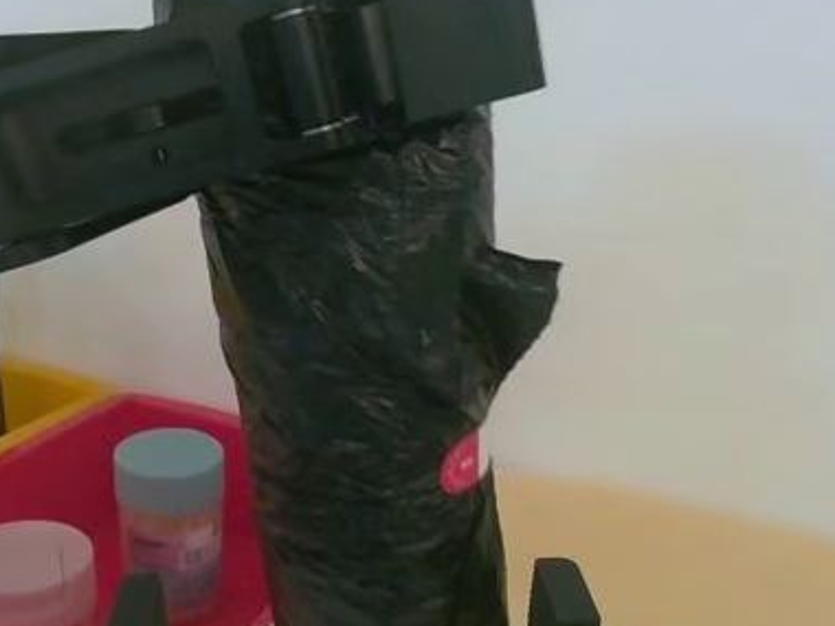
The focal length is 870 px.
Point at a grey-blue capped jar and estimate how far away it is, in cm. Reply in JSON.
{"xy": [168, 521], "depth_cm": 37.9}
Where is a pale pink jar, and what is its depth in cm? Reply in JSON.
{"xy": [27, 587], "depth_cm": 29.1}
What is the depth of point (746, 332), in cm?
35.3
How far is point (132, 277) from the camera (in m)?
0.473
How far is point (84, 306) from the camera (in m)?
0.495
